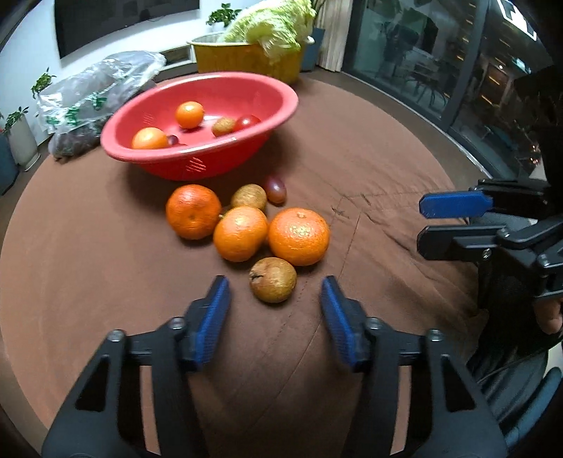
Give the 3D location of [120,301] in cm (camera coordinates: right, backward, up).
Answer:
(-10.9, -11.8, -5.4)

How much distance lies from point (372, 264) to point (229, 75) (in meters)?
0.270

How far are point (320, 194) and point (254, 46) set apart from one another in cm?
25.7

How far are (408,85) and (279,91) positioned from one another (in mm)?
2436

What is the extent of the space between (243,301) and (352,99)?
0.398m

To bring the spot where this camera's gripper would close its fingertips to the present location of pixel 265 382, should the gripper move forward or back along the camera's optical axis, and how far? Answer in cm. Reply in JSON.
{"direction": "back", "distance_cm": 3.1}

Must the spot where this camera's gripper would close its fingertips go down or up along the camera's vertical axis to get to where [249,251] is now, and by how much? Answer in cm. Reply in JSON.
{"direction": "up", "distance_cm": 2.0}

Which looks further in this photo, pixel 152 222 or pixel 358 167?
pixel 358 167

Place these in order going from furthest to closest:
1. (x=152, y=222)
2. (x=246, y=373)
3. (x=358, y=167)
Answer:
(x=358, y=167) → (x=152, y=222) → (x=246, y=373)

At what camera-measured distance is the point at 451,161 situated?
113.6cm

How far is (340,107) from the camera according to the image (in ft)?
1.010

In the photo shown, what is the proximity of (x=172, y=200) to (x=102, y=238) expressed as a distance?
0.088m

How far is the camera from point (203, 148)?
0.124 meters

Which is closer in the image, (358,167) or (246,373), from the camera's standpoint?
(246,373)

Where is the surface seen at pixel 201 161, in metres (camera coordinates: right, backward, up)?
(-0.054, -0.150, 0.047)

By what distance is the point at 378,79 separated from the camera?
6.188ft

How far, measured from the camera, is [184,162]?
0.145m

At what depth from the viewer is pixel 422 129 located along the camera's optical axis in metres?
1.362

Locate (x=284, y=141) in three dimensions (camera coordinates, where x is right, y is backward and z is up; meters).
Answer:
(0.010, -0.231, 0.095)

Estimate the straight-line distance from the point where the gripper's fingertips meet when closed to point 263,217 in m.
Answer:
0.040

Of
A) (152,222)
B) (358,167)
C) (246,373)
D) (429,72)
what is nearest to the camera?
(246,373)

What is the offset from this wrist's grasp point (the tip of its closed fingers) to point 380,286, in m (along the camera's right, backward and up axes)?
(0.074, -0.006, -0.008)

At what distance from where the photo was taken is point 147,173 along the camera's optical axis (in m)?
0.192

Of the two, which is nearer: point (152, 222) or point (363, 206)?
point (152, 222)

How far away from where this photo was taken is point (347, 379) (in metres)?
0.100

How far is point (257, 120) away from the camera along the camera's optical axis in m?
0.204

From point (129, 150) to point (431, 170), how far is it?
333 mm
